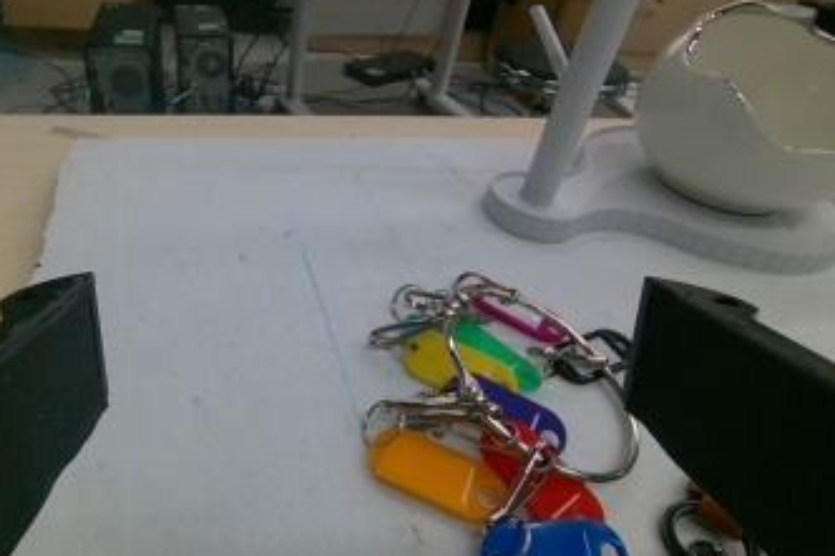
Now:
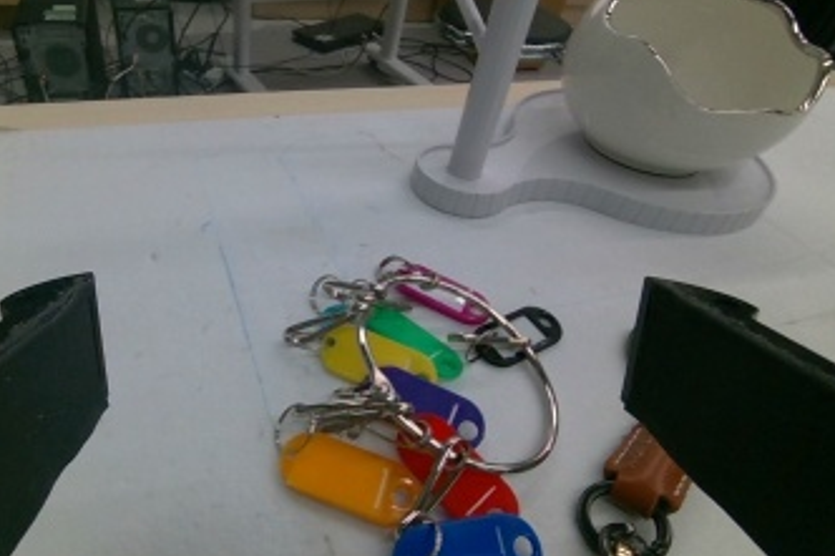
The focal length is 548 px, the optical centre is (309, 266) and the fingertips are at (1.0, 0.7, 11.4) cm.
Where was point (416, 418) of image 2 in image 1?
[504, 421]
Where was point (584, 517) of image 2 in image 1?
[670, 532]
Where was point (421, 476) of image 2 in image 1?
[506, 478]
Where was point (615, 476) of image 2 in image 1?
[699, 497]
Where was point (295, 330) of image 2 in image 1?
[379, 333]
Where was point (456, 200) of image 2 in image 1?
[529, 224]
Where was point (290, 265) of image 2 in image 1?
[370, 274]
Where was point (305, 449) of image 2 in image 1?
[393, 443]
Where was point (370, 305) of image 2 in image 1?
[456, 313]
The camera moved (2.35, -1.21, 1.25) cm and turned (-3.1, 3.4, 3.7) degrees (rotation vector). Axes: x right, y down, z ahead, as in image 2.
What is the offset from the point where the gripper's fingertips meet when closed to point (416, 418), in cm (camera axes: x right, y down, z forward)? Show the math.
Same point in image 1: (504, 421)
Lens distortion: small
With the camera's turn undone = (504, 421) rotated by (3.1, -3.4, -3.7) degrees = (474, 375)
Disparity in x = 474 - 416 = 58 px
Pixels from centre = 474 - 309 = 165 px
Depth = (focal length * move right - pixels from centre * move ahead) / disparity = (548 * 2.35 - 165 * 1.25) / 58 = (1287.8 - 206.25) / 58 = 1081.55 / 58 = 18.6 cm
Right of the camera = (x - centre x) * depth / focal length = (416 - 309) * 18.6 / 548 = 3.6 cm
Down from the camera = (y - centre y) * depth / focal length = (418 - 266) * 18.6 / 548 = 5.2 cm
From the fingertips = (right, down, depth) - fingertips = (3.6, 5.2, 18.6) - (1.0, 0.7, 11.4) = (2.6, 4.5, 7.2) cm
Between the fingers? no
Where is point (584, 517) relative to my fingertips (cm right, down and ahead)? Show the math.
Same point in image 1: (670, 532)
Lens distortion: small
With the camera's turn undone = (670, 532) rotated by (3.1, -3.4, -3.7) degrees = (632, 466)
Disparity in y = 466 - 517 = -51 px
Pixels from centre = 466 - 266 = 200 px
Depth = (focal length * move down - pixels from centre * move ahead) / disparity = (548 * (-1.21) - 200 * 1.25) / (-51) = (-663.08 - 250) / (-51) = -913.08 / (-51) = 17.9 cm
Right of the camera: about 9.1 cm
Down from the camera: about 8.3 cm
From the fingertips = (right, down, depth) - fingertips = (9.1, 8.3, 17.9) - (1.0, 0.7, 11.4) = (8.1, 7.6, 6.5) cm
Between the fingers? no
